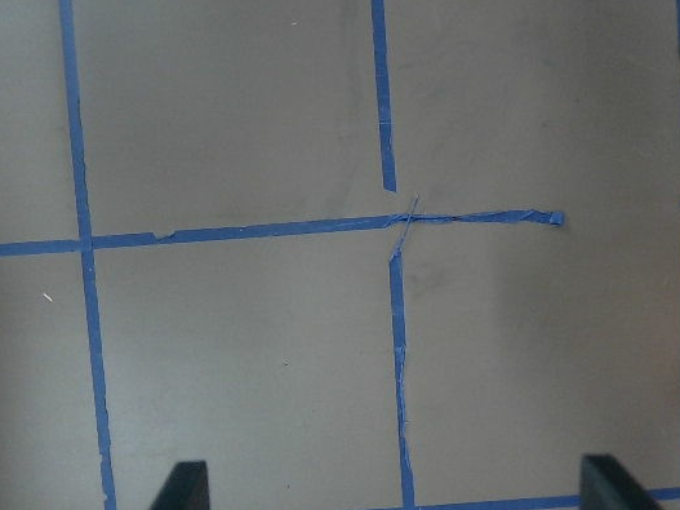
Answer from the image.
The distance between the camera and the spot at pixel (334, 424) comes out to 490mm.
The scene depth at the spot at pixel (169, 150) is 475mm.
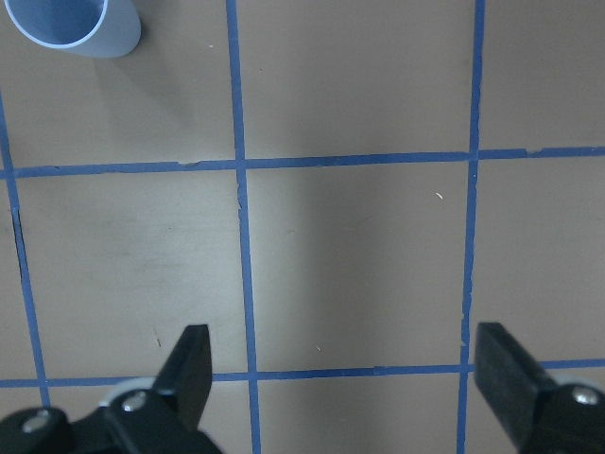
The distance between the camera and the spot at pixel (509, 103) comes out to 456mm.
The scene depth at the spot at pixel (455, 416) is 492mm.
